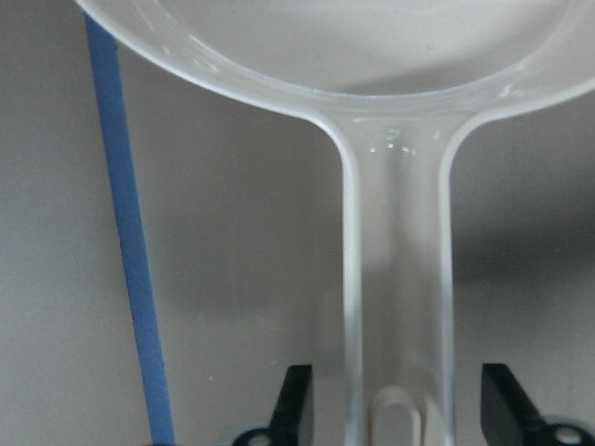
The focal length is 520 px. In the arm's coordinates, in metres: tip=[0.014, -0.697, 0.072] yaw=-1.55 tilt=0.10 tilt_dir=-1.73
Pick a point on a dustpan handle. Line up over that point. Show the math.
Dustpan handle: pixel (397, 275)
Going straight down, the gripper lands at: (398, 386)
Error right in the picture ~ 0.001 m
Error up in the picture ~ 0.033 m
Picture right, in the arm's axes = (cos(yaw), sin(yaw)) = (cos(-1.55), sin(-1.55)) = (0.021, -1.000)
Picture up, in the arm's axes = (-sin(yaw), cos(yaw)) = (1.000, 0.021)
Move = error right * picture right + error up * picture up = 0.001 * (0.021, -1.000) + 0.033 * (1.000, 0.021) = (0.033, 0.000) m
Goal = tip + move = (0.014, -0.697) + (0.033, 0.000) = (0.047, -0.697) m
Distance to move = sqrt(0.033**2 + 0.000**2) = 0.033 m
Lined up to begin with (within 0.02 m)? 0.033 >= 0.02, so no
